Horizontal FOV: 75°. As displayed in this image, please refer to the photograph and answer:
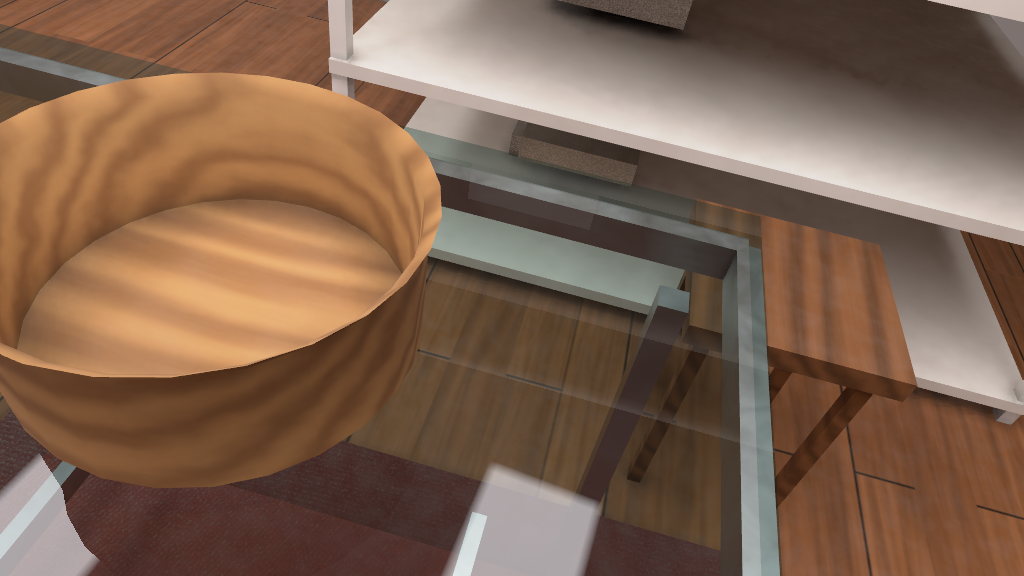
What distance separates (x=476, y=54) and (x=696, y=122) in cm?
50.0

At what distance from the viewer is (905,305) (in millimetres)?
1755

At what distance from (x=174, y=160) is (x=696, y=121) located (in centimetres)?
113.9

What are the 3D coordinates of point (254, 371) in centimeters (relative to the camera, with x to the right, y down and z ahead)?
(-12.1, 3.9, 31.7)

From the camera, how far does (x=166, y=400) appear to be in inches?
12.32

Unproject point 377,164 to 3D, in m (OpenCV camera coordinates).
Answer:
(-0.096, -0.088, 0.481)

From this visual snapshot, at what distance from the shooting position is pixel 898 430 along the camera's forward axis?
1.552 m

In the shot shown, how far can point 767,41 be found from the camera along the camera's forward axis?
5.831ft

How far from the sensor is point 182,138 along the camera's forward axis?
489mm

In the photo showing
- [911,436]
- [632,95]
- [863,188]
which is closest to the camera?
[863,188]

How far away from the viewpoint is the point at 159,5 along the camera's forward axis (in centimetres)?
254.1

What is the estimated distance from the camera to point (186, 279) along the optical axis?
0.474 meters

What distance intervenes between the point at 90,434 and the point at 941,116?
1.821 meters

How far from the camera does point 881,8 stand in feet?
6.899

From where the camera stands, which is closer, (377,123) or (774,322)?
(377,123)

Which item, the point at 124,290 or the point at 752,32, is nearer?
the point at 124,290

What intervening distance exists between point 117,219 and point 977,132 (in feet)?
5.774

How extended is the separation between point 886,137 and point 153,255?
1497 millimetres

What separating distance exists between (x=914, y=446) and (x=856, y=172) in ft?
2.145

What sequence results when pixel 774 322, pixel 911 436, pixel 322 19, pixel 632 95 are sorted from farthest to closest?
pixel 322 19 → pixel 911 436 → pixel 632 95 → pixel 774 322

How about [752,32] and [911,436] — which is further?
[752,32]

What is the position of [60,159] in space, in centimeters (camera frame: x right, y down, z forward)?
(-29.3, -8.3, 43.7)

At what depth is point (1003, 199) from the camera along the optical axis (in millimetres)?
1354
